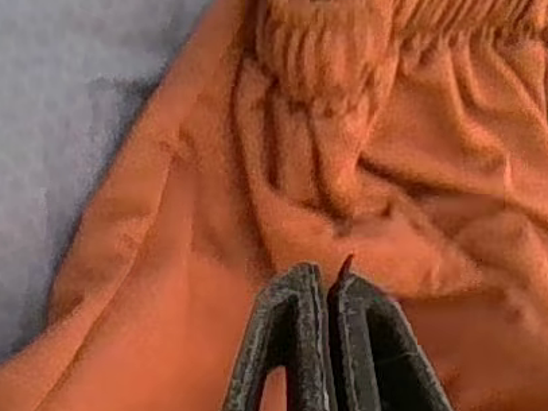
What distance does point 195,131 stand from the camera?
321 millimetres

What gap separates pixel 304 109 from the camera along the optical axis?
0.33 meters

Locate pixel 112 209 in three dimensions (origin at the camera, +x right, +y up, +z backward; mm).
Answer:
(-56, -2, -301)

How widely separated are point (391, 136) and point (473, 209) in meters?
0.04

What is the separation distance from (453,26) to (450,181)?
5.9cm

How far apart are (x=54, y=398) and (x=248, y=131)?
0.390 ft

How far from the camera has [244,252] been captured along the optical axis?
33.5cm

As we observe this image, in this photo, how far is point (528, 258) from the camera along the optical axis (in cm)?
35.1

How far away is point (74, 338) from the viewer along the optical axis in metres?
0.28

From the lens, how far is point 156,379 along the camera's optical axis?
30.8 centimetres

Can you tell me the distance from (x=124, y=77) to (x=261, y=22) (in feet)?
0.17

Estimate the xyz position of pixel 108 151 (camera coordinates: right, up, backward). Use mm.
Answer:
(-59, 18, -312)

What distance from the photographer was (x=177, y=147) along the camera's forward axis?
1.036ft

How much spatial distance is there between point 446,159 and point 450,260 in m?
0.04

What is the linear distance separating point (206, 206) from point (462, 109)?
0.11 m

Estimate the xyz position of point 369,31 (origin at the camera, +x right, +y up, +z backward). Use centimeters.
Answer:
(3.2, 5.9, -31.5)

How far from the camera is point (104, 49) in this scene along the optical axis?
309 mm

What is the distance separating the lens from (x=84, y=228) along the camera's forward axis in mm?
300
